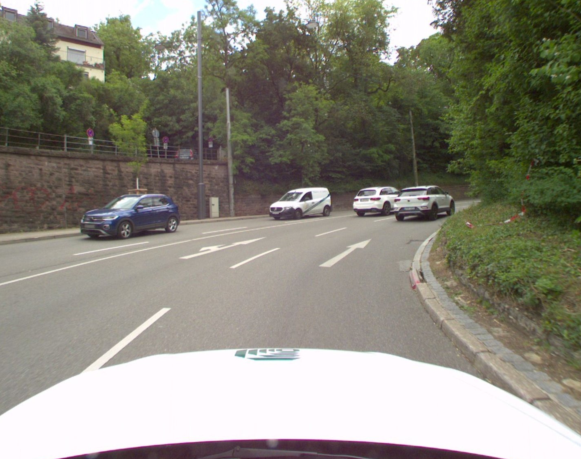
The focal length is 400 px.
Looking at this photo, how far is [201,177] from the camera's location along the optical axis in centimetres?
2541

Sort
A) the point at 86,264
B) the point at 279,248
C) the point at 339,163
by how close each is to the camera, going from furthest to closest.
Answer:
the point at 339,163 > the point at 279,248 > the point at 86,264

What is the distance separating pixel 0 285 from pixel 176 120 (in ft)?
116

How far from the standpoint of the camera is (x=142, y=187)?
22803 millimetres

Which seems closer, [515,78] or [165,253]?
[515,78]

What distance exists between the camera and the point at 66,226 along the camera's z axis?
18.4 meters

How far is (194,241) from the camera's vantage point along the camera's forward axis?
13164 millimetres

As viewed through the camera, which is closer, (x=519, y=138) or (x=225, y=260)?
(x=519, y=138)

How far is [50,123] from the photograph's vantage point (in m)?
25.4

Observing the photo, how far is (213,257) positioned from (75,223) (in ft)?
41.1

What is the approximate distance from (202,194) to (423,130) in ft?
85.3

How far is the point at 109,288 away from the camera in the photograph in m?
6.48

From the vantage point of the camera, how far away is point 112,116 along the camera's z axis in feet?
107

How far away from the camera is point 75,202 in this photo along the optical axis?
750 inches

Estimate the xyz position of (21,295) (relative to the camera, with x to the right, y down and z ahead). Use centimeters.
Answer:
(-417, 100, 593)

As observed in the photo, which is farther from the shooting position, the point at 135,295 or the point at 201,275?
the point at 201,275

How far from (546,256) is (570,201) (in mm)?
814

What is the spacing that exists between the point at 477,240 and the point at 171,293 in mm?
5068

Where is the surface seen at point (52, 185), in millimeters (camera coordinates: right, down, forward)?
(-11475, -2094, 18140)

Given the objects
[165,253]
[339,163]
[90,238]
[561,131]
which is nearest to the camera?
[561,131]

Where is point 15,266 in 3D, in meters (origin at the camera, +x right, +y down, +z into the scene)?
(-6.15, 0.81, 8.47)

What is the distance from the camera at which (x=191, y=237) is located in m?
14.3

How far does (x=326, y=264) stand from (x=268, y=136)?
21526 mm
